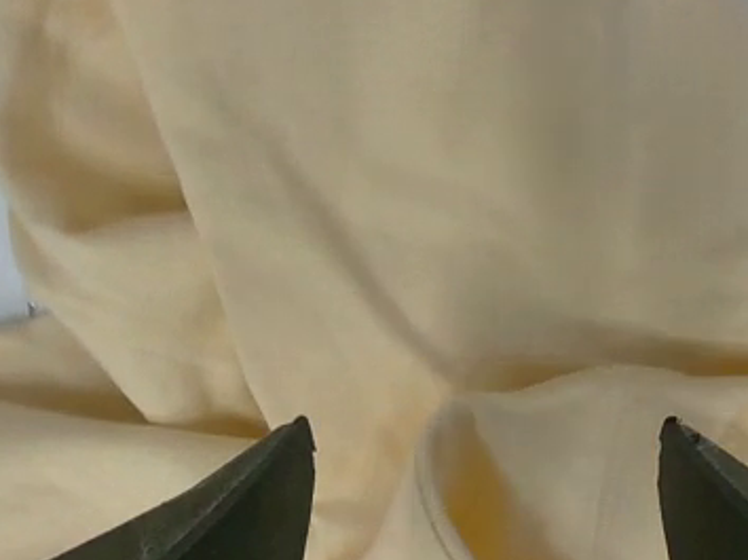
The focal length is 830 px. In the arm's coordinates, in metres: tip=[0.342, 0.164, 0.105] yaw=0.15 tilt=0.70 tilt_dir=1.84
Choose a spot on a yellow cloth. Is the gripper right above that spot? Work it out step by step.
Yellow cloth: pixel (394, 142)
Spot straight below the gripper: (505, 385)
Error right in the picture ≈ -0.024 m
Error up in the picture ≈ 0.055 m
Picture right, in the arm's axes = (cos(yaw), sin(yaw)) = (cos(0.15), sin(0.15)) = (0.989, 0.149)
Picture up, in the arm's axes = (-sin(yaw), cos(yaw)) = (-0.149, 0.989)
Move = error right · picture right + error up · picture up = -0.024 · (0.989, 0.149) + 0.055 · (-0.149, 0.989) = (-0.032, 0.051) m
Goal = tip + move = (0.342, 0.164) + (-0.032, 0.051) = (0.310, 0.215) m
Distance to move = √((-0.032)² + 0.051²) = 0.060 m
Lined up (within 0.02 m)? 0.060 ≥ 0.02, so no
